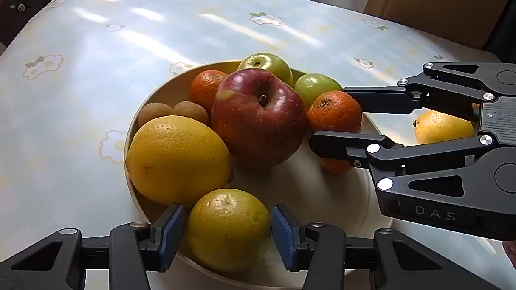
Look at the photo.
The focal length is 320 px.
In image coordinates, is the bowl at (315, 193) located right or left of the yellow citrus fruit at (176, 159)? right
Against the bowl at (315, 193), is the smooth yellow-green fruit at (230, 224) positioned right or left in this shot? left
Express, in the camera's frame, the shift needed to bring the red apple at (258, 117) to the location of the smooth yellow-green fruit at (230, 224): left/right, up/down, forward/back. 1.7cm to the left, 5.0cm down and 4.6cm back
Does the red apple measure less than 4.1cm in width? Write 1 for yes and 0 for no. 0
depth relative to the camera, the bowl at (315, 193) vs the smooth yellow-green fruit at (230, 224): farther or closer? farther
